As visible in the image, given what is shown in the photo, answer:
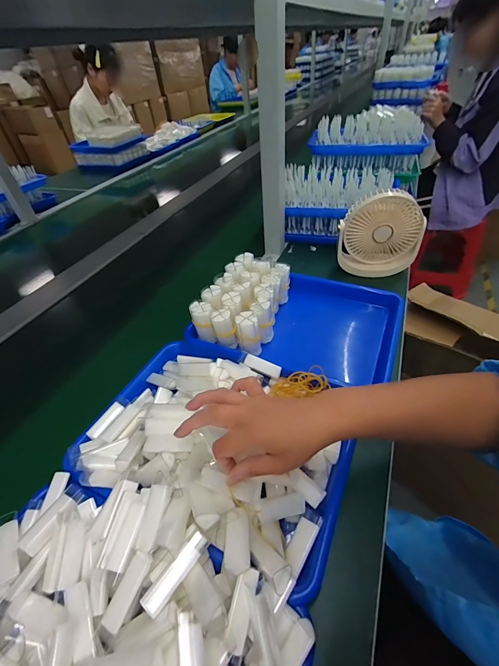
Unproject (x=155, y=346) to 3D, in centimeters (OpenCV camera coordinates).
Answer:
(-23.0, 3.4, 74.5)

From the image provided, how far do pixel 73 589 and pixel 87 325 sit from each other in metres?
0.526

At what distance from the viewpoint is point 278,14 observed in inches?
18.47

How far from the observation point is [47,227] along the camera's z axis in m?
1.122

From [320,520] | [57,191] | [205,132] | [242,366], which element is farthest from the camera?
[205,132]

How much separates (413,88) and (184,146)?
119.2cm

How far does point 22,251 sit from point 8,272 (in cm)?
40.2

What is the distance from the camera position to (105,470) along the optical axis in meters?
0.352

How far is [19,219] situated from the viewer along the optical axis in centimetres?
106.1

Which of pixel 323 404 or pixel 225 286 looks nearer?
pixel 323 404

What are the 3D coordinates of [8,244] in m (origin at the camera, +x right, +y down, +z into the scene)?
(-0.829, -0.304, 1.045)

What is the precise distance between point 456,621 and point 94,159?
1894 millimetres

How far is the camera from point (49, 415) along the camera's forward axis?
0.582 meters

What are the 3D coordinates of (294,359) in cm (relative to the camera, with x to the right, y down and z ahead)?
(9.6, 5.7, 65.2)

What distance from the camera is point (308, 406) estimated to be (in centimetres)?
30.3

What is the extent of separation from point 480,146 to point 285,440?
138.0cm

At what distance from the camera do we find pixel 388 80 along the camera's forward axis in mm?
1519

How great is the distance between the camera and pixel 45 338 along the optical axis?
24.88 inches

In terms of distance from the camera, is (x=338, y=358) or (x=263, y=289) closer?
(x=263, y=289)

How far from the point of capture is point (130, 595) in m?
0.262

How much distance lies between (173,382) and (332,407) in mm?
247

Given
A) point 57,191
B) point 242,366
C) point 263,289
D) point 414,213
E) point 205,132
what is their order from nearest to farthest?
point 242,366, point 263,289, point 414,213, point 57,191, point 205,132

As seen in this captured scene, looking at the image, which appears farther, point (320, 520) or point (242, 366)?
point (242, 366)
